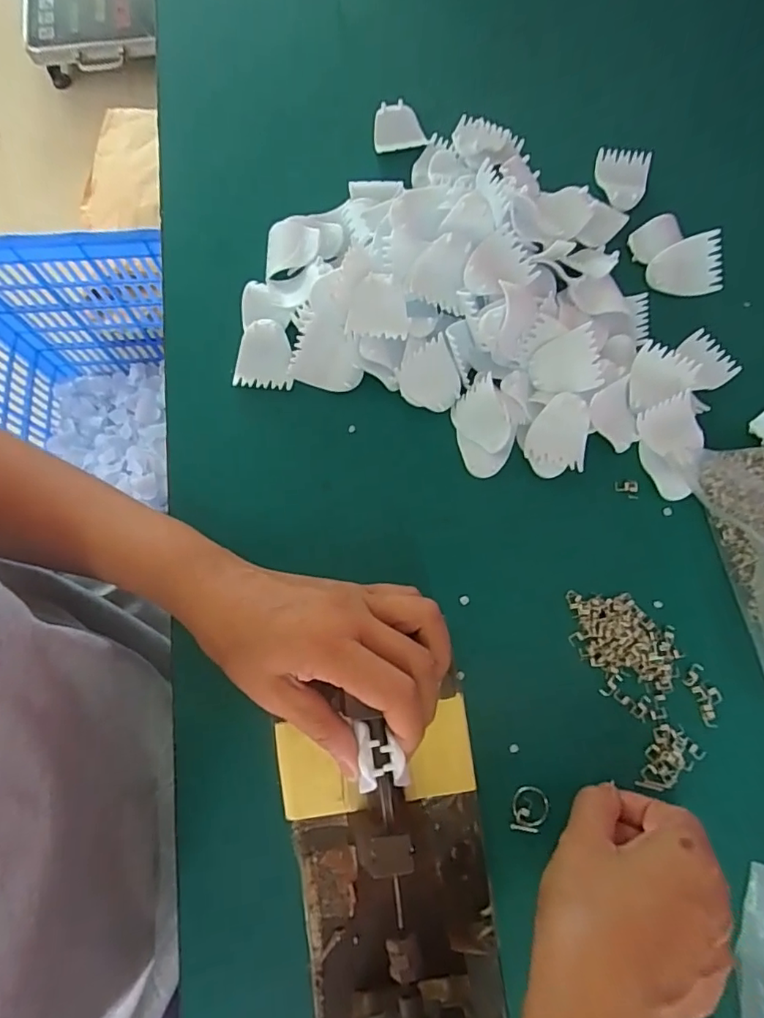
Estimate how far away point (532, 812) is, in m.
0.305
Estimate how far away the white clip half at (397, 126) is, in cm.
41.6
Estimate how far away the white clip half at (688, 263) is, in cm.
38.7
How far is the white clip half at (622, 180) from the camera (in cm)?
41.4
